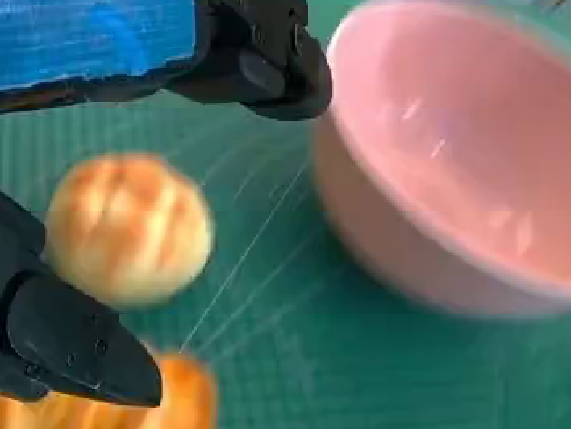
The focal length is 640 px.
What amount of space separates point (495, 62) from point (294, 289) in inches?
7.91

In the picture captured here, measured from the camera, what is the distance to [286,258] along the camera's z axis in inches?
14.03

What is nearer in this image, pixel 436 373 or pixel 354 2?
pixel 436 373

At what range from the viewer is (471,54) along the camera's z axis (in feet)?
1.36

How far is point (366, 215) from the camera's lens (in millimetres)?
300

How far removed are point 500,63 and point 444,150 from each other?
6.5 centimetres

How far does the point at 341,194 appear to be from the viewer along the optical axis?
1.020 ft

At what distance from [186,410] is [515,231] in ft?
0.81

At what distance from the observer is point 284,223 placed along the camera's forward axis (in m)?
0.37

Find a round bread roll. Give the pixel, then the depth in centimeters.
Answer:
(129, 231), 27.5 centimeters

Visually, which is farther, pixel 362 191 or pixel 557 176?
pixel 557 176

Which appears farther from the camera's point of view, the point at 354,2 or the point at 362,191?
the point at 354,2

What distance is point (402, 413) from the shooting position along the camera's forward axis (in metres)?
0.33

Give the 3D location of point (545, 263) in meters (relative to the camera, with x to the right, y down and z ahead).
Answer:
(0.141, 0.026, 0.371)

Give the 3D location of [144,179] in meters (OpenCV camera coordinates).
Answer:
(-0.067, -0.016, 0.295)

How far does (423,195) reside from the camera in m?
0.41

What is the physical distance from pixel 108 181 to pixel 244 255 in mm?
92

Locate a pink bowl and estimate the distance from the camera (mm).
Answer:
(495, 152), 427 mm

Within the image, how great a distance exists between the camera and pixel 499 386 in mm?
361
